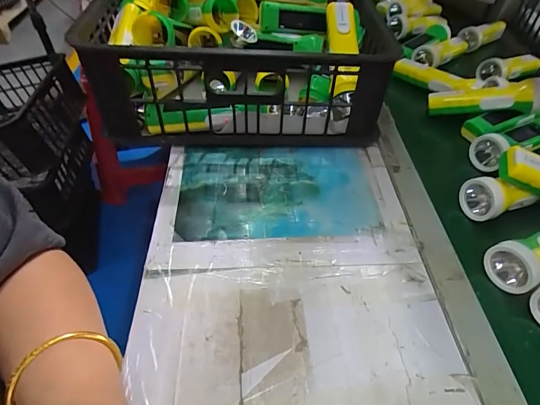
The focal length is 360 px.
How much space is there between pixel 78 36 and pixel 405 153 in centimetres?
43.2

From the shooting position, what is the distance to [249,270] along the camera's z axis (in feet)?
1.248

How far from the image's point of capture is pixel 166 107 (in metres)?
0.485

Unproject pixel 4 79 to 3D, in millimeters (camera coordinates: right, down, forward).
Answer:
(-728, -339, 1060)

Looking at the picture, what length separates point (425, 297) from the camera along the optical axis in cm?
36.3

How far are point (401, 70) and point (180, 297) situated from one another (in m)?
0.602

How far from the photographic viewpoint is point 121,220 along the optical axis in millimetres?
1455

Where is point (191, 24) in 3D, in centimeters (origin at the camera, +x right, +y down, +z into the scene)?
(-12.4, -28.3, 58.6)

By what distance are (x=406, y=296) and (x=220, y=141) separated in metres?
0.315

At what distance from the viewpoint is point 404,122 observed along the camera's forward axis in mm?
656

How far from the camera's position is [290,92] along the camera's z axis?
0.571 metres

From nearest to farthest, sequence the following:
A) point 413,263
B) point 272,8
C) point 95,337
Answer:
point 95,337, point 413,263, point 272,8

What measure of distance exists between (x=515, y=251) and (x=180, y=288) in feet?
1.137

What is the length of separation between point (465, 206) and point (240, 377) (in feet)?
1.099

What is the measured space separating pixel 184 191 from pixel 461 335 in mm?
342

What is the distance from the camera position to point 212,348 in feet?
1.073

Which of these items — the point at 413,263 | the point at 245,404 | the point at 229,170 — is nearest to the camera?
the point at 245,404

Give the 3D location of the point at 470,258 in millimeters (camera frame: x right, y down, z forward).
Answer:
(294, 83, 509)

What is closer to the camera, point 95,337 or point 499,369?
point 95,337

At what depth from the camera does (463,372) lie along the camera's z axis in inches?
12.26

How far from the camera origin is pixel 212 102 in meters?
0.475

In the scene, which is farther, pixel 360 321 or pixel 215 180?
pixel 215 180

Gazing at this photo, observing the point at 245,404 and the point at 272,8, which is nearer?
the point at 245,404
